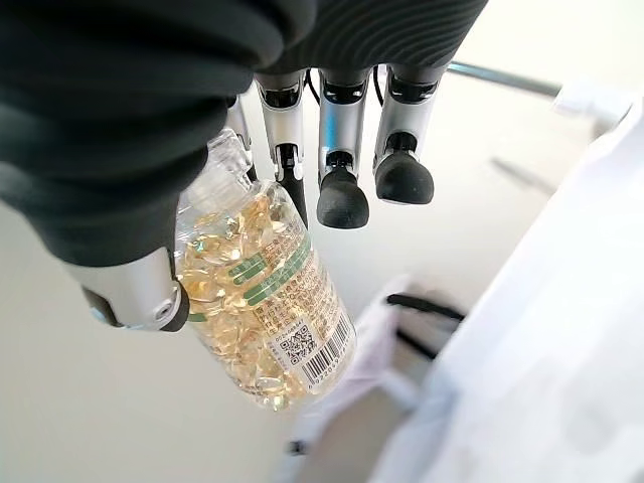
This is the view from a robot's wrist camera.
Point to the bottle, then give the depth in centimetres. If something is missing from the image, reply unknown. Answer: (263, 301), 9.8 centimetres
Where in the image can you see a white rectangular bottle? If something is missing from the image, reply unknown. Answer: unknown
camera to the surface at (254, 327) distance pls Answer: 10.0 centimetres
